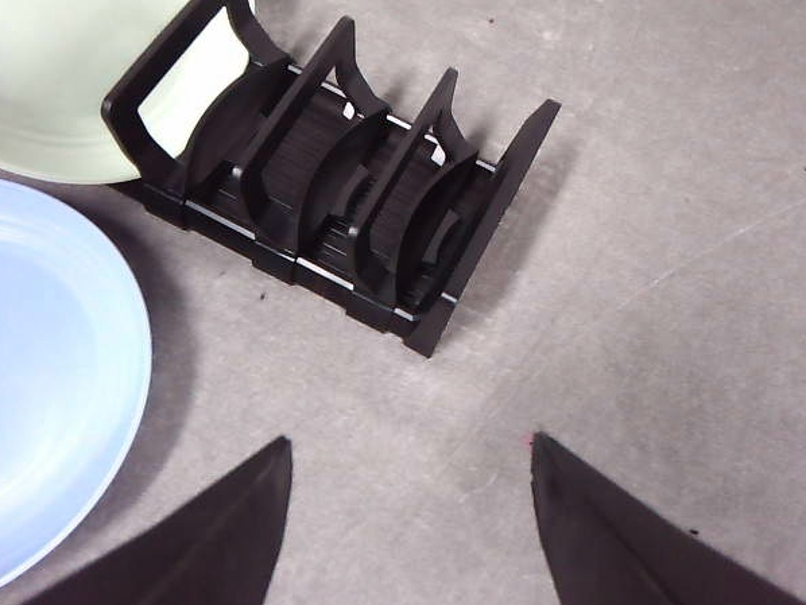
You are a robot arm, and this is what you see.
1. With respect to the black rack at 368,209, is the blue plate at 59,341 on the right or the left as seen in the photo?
Left.
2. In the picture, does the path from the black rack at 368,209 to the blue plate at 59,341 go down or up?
Down.
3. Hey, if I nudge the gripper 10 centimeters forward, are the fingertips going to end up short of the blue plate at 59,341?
Yes.
